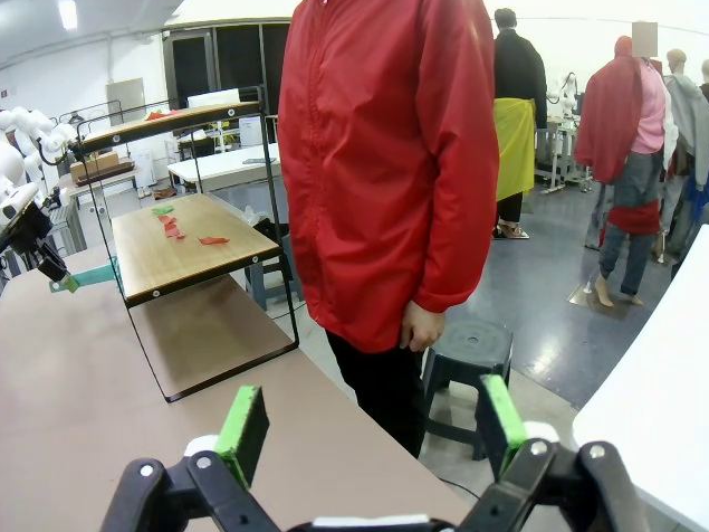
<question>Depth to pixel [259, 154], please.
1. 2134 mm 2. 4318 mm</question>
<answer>1</answer>
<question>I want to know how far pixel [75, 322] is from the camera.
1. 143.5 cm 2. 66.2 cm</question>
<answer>2</answer>
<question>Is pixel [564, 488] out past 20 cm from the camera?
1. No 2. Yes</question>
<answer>1</answer>
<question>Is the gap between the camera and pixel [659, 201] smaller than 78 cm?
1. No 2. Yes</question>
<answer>1</answer>
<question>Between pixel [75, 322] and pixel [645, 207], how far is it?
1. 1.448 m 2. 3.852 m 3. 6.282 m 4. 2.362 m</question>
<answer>4</answer>
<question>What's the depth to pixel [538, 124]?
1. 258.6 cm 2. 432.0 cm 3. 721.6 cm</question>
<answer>1</answer>
